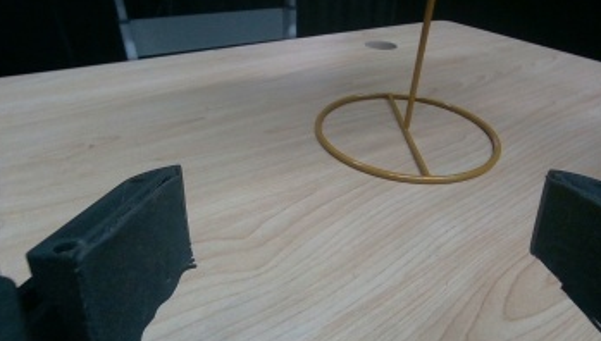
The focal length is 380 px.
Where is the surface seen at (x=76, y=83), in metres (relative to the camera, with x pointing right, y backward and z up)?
(-0.238, -0.414, 0.093)

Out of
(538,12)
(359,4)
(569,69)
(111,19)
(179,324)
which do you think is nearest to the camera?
(179,324)

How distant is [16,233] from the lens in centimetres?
22.2

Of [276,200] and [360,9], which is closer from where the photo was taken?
[276,200]

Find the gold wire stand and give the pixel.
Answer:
(408, 136)

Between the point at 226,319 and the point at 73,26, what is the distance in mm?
1767

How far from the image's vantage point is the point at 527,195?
25.3cm

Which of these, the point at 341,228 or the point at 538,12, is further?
the point at 538,12

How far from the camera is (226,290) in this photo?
0.618 ft

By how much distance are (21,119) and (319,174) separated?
270mm

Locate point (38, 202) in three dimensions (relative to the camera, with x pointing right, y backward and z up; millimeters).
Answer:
(-164, -246, -20)

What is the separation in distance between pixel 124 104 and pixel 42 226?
0.573ft

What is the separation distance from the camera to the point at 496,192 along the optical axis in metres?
0.256

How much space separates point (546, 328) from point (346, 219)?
11.7 cm

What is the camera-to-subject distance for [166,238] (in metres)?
0.083

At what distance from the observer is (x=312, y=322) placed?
17.2 cm

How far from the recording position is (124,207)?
7.3 centimetres

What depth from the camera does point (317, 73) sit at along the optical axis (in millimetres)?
454
